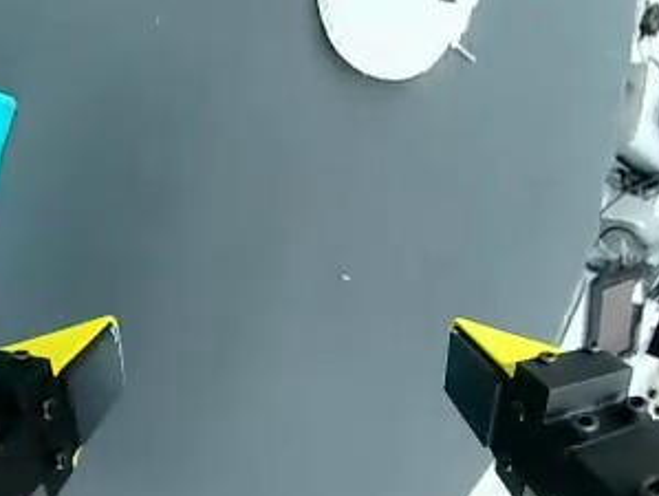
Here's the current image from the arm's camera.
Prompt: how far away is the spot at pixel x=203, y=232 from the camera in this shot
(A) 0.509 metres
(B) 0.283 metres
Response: B

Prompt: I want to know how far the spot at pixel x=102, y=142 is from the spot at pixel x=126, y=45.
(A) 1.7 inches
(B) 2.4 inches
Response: B

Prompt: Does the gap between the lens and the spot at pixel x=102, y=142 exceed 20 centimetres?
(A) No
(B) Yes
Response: B

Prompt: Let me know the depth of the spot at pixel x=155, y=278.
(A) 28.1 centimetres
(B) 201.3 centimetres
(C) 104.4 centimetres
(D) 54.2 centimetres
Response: A

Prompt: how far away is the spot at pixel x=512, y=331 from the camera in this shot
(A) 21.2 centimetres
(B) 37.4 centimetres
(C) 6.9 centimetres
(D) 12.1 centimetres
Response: B

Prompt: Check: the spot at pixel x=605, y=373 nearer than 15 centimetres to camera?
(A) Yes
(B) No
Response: A

